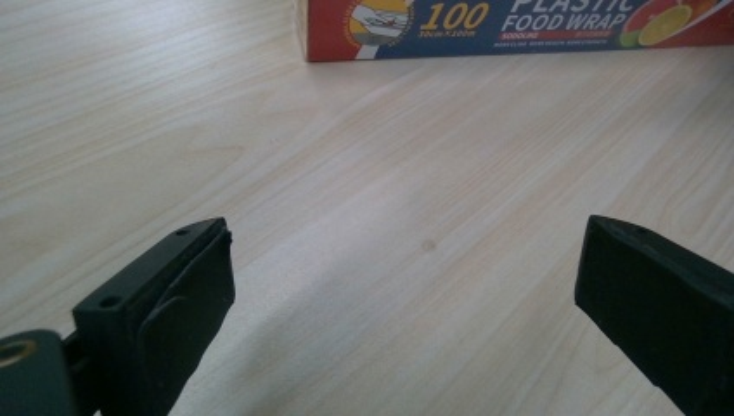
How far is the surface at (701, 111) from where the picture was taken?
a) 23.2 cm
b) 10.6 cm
a) 23.2 cm
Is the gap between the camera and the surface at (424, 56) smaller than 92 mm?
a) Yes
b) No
b) No
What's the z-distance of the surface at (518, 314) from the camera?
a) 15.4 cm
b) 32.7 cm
a) 15.4 cm
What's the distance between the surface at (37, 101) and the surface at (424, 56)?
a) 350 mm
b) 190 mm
b) 190 mm
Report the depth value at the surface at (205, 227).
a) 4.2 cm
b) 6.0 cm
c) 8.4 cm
c) 8.4 cm
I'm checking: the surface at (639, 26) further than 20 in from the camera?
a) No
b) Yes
a) No
